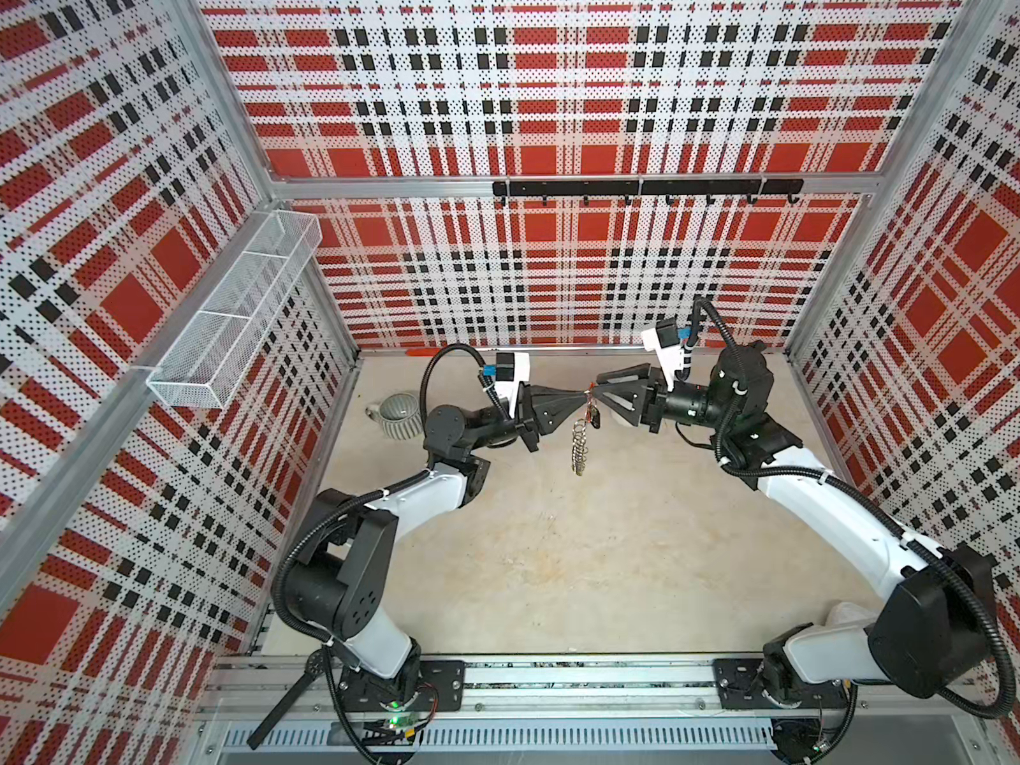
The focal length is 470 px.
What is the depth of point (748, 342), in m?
1.270
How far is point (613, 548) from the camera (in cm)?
90.6
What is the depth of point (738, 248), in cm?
107.0
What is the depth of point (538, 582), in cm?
86.0
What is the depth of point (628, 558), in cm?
89.2
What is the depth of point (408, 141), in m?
0.875
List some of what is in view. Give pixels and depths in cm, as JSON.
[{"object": "black hook rail", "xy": [585, 190], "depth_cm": 91.0}, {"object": "white wire basket", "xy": [289, 239], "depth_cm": 91.2}]
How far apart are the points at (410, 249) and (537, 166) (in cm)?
34.8
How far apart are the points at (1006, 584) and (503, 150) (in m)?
1.087
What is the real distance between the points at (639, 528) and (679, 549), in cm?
8.4
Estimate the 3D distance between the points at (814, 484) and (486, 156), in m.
0.797
